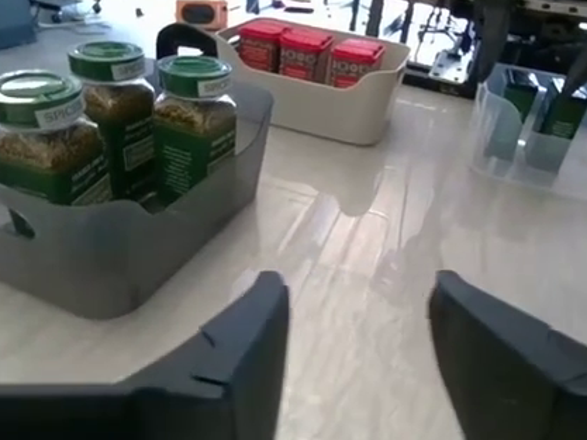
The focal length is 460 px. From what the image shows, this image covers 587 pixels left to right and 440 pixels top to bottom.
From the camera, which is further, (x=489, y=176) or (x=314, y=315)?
(x=489, y=176)

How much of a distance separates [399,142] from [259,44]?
21.7 cm

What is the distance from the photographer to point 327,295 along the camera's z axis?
0.338 m

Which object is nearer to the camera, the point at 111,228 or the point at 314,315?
the point at 111,228

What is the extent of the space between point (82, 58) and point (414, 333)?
0.956 feet

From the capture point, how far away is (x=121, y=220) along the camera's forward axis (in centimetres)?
24.5

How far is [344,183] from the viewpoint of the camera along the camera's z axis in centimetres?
49.2

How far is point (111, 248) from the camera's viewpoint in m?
0.252

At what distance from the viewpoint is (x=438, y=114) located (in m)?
0.673

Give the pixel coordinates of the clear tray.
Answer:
(579, 137)

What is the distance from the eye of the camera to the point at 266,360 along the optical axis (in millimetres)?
79

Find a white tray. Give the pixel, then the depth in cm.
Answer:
(318,93), 52.6 cm

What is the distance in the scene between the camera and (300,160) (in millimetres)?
523

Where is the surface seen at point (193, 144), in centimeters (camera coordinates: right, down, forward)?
(-7.1, -5.5, 33.0)

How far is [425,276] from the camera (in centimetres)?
37.3

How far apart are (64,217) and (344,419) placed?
186 millimetres

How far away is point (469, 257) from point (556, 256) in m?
0.089

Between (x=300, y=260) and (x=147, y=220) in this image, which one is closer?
(x=147, y=220)

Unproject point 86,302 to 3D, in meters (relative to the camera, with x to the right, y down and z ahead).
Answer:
(-0.125, 0.050, 0.281)
